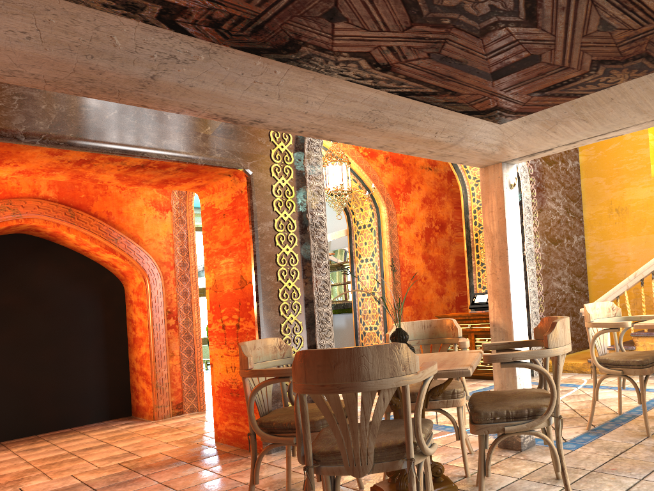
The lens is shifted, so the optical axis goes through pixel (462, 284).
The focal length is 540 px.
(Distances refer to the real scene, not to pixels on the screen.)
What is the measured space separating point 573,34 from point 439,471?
2.75 meters

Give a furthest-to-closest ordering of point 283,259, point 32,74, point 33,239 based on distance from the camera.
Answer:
point 33,239
point 283,259
point 32,74

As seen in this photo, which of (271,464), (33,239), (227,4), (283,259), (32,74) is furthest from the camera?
(33,239)

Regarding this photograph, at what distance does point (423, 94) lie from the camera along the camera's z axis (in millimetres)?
3198

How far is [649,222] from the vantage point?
9148 mm

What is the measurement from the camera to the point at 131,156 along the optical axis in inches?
176

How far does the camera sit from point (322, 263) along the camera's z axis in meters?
5.63

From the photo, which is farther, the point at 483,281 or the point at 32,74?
the point at 483,281

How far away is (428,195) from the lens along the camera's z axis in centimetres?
1156

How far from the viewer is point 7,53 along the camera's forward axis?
212 centimetres

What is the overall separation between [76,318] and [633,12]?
26.3 feet

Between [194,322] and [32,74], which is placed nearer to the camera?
[32,74]

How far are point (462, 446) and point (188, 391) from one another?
527 centimetres

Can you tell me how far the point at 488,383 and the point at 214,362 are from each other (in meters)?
3.85

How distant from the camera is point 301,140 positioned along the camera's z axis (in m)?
5.65

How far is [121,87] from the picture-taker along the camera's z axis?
252cm

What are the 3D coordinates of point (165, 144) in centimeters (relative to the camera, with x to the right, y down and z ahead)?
(-252, -119, 465)

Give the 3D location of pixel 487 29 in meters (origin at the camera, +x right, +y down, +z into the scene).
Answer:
(0.11, -1.15, 2.46)

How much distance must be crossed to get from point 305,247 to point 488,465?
3293 mm

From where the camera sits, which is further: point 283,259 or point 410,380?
point 283,259

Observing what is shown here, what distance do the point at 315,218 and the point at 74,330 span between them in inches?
172

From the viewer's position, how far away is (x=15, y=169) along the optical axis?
454 centimetres

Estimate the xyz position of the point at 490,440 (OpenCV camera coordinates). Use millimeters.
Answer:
(320, 1438, 5011)
